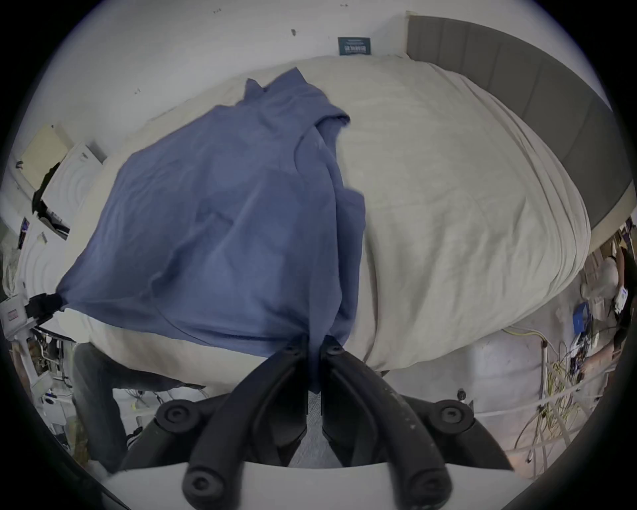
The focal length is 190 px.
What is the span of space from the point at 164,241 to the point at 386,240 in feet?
0.865

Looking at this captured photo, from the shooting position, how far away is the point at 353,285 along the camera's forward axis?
0.150 meters

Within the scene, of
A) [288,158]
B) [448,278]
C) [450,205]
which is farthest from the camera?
[288,158]

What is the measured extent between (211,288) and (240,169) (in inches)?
6.14

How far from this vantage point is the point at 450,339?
0.139m

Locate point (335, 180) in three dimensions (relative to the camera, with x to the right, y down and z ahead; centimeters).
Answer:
(1.8, -8.0, 19.0)

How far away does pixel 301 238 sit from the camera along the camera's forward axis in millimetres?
173

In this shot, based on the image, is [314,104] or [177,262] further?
[314,104]

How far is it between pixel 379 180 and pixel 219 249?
18.8cm

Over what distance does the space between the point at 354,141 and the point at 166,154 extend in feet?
1.271

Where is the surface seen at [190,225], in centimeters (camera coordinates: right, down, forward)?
(-15.9, -3.7, 19.8)

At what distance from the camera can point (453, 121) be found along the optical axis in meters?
0.231

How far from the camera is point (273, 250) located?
0.579 ft

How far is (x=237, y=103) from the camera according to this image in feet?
1.053

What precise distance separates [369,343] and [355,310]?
31 mm

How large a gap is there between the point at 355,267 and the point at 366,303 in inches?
1.26

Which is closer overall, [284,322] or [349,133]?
[284,322]

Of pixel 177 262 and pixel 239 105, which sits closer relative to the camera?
pixel 177 262

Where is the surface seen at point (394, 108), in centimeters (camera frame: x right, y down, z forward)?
(13.5, -26.2, 25.1)

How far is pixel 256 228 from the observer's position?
7.28 inches

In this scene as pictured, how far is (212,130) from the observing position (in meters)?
0.277

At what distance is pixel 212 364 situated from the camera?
6.17 inches

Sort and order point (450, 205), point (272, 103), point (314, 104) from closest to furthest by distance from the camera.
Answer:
point (450, 205)
point (314, 104)
point (272, 103)
